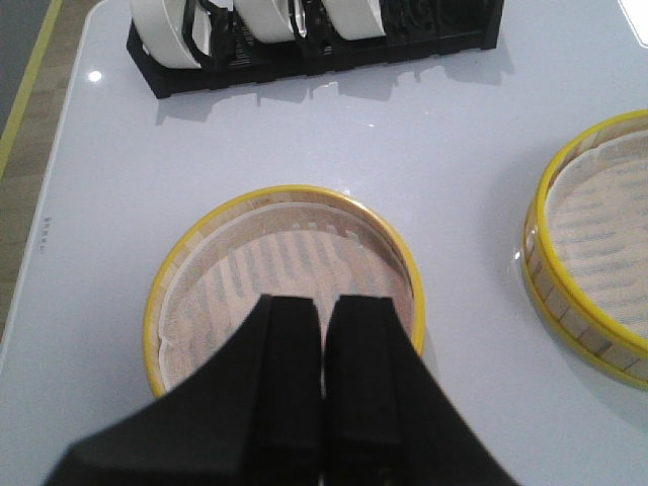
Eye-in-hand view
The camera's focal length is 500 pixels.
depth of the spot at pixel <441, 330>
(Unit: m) Somewhere near 0.417m.
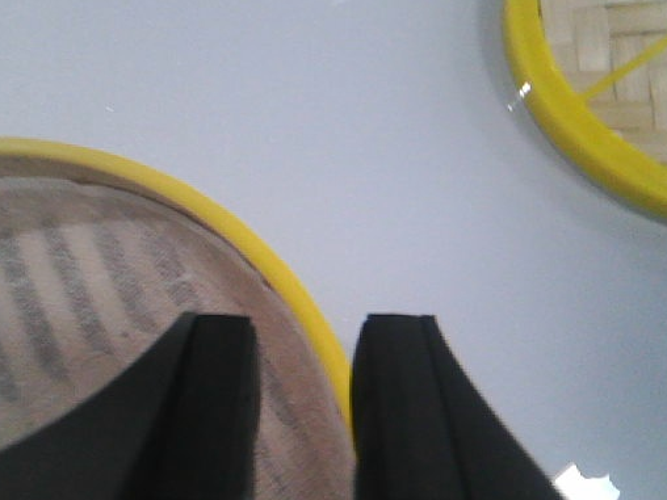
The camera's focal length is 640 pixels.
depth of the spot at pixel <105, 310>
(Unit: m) Somewhere near 0.237m.
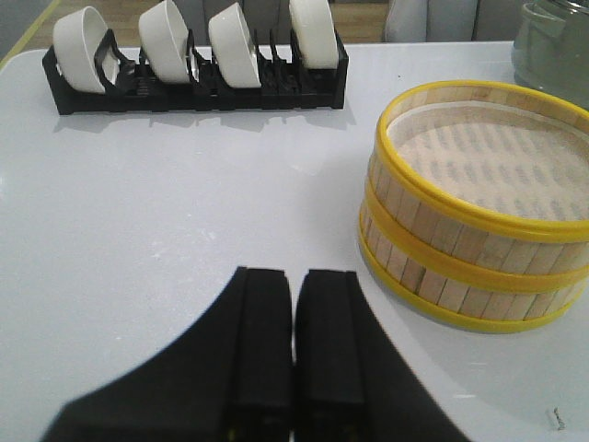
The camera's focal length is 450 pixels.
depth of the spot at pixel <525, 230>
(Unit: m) Somewhere near 0.312m.
